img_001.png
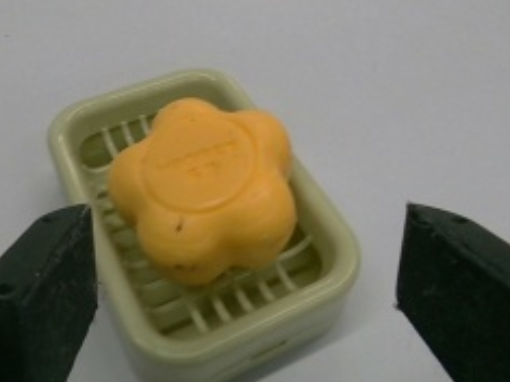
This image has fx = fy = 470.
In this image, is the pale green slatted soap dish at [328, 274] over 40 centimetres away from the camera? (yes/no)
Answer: no
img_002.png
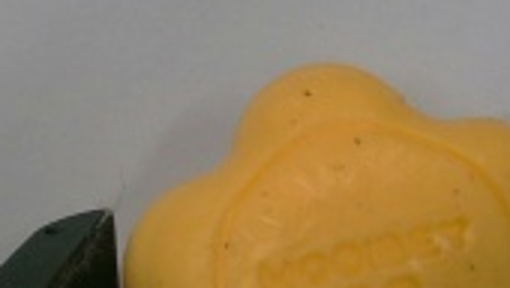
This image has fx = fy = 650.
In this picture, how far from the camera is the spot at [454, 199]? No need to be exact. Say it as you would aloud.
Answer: eight centimetres
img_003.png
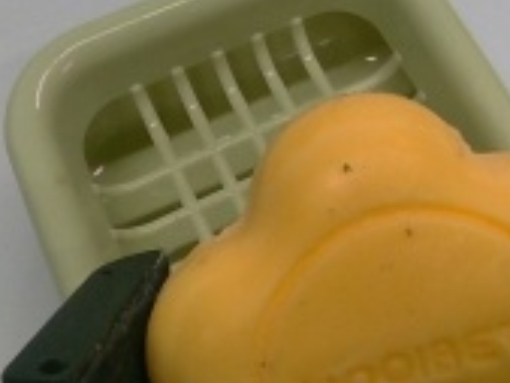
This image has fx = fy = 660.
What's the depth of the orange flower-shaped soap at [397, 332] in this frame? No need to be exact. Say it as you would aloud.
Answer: seven centimetres
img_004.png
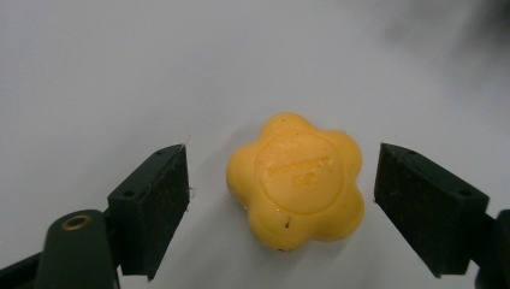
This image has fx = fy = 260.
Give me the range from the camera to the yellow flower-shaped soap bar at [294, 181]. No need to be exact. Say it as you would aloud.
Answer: eleven centimetres
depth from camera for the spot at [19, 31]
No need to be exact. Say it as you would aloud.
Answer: nineteen centimetres
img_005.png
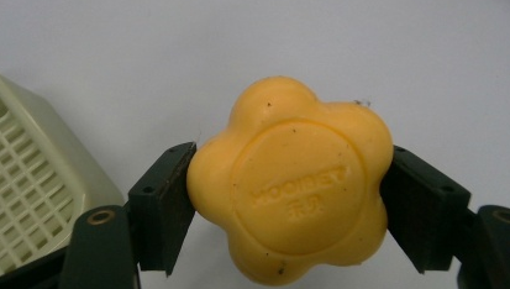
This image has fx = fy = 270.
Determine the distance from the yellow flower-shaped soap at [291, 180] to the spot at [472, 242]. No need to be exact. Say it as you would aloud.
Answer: four centimetres
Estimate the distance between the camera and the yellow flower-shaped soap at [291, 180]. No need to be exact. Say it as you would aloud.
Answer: seven centimetres
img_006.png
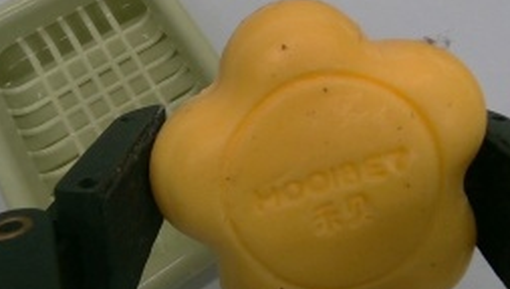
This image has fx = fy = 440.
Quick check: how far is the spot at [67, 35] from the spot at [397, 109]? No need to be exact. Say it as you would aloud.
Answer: fifteen centimetres
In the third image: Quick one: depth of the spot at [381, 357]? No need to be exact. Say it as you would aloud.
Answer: seven centimetres
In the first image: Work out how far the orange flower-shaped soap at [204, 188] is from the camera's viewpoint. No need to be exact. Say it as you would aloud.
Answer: fourteen centimetres
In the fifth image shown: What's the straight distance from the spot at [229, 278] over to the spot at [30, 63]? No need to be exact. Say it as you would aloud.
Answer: twenty centimetres
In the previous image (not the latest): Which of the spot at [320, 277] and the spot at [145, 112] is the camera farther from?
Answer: the spot at [145, 112]
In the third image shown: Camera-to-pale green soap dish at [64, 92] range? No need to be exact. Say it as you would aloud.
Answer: thirteen centimetres
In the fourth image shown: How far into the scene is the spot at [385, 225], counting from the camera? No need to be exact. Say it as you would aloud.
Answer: fourteen centimetres
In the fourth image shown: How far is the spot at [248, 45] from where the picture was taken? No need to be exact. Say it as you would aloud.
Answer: nineteen centimetres
